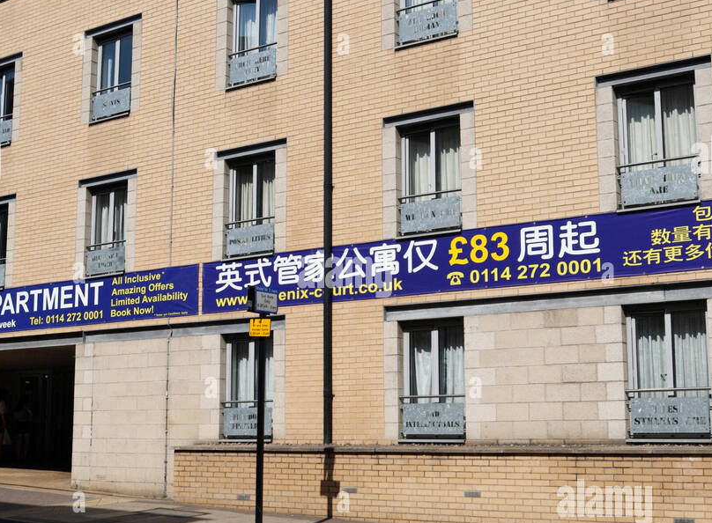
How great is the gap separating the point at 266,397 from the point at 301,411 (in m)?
1.19

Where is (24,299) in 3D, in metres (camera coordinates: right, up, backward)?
(-6.98, -0.81, -19.53)

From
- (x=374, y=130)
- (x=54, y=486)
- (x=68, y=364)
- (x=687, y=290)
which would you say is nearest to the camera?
(x=687, y=290)

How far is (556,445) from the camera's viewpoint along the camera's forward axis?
12.9 m

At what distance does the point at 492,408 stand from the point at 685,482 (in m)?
2.97

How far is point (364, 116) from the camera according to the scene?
1579 cm

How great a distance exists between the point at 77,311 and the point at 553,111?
10.2 m

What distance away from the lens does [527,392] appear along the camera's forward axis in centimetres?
1336

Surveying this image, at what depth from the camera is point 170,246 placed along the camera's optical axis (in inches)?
692

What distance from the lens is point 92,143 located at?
62.7 feet

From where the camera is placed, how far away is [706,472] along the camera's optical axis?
11500 millimetres

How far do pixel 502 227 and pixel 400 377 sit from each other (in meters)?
2.86

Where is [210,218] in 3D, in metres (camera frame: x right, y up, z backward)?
(-2.67, 0.78, -17.15)

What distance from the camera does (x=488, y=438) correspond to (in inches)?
533

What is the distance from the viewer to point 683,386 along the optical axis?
12.5 m

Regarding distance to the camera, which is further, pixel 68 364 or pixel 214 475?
pixel 68 364

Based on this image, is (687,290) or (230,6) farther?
(230,6)

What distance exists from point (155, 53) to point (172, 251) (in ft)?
13.5

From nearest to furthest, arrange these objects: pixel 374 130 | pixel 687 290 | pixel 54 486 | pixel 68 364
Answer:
1. pixel 687 290
2. pixel 374 130
3. pixel 54 486
4. pixel 68 364

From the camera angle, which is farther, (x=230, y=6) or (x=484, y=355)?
(x=230, y=6)

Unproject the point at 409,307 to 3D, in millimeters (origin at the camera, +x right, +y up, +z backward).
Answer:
(843, -736, -14767)

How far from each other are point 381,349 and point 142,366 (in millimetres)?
5274

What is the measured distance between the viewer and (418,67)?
15417 mm
